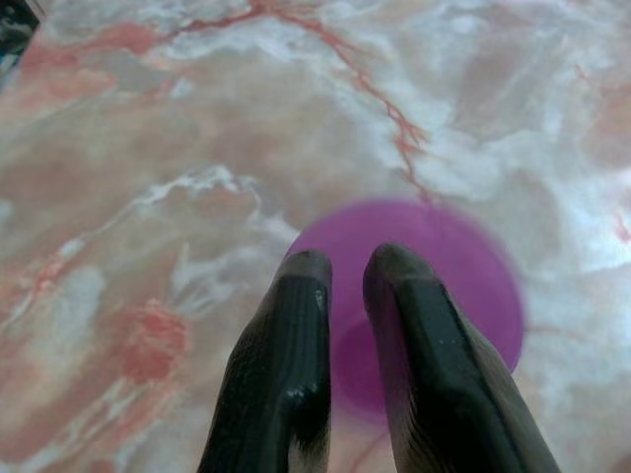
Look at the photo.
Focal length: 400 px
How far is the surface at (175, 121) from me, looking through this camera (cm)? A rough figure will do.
27 cm.
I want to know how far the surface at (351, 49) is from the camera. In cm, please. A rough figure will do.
30 cm.
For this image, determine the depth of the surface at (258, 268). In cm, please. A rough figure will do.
21 cm.
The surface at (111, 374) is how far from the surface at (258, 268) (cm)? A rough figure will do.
9 cm.
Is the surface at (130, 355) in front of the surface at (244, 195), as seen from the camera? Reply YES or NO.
YES.
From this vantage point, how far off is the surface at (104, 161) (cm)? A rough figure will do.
26 cm.
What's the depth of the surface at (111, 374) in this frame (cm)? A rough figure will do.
19 cm.
